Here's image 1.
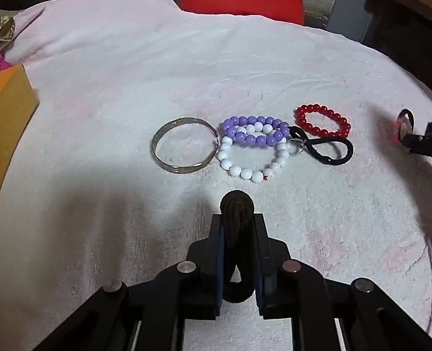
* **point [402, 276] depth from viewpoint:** 144mm.
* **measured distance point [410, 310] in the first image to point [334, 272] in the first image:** 90mm.
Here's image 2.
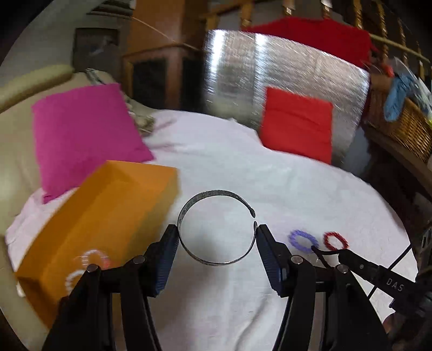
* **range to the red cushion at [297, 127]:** 716mm.
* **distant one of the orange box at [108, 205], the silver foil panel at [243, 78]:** The silver foil panel.
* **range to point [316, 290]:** 58mm.
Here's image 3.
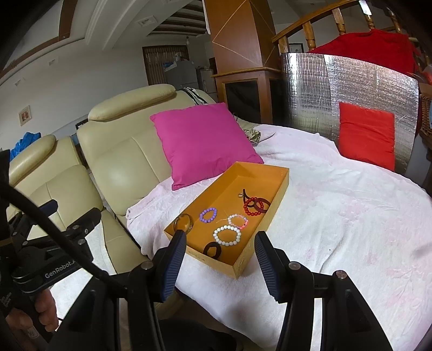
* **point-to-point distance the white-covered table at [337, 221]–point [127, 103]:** 985mm.
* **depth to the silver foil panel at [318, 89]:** 810mm.
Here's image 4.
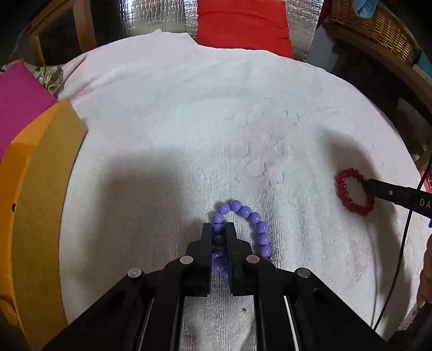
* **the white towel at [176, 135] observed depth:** 169mm.
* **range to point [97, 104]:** 224mm.
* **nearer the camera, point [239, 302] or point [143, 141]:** Point [239, 302].
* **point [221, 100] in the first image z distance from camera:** 257mm.
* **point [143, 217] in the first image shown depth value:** 173mm.
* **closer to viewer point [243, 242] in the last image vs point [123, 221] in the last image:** Point [243, 242] in the last image.
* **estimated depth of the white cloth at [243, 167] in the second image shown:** 494mm.
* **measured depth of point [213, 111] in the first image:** 245mm.
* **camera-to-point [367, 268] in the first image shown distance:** 151mm.
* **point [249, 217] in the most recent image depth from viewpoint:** 126mm.
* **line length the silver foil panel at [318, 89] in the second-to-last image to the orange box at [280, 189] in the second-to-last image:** 916mm.
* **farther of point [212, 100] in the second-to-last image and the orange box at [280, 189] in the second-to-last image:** Point [212, 100] in the second-to-last image.
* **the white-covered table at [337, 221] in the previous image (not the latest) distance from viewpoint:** 361mm.
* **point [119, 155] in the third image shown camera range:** 616mm.
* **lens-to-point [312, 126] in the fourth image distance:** 185mm.
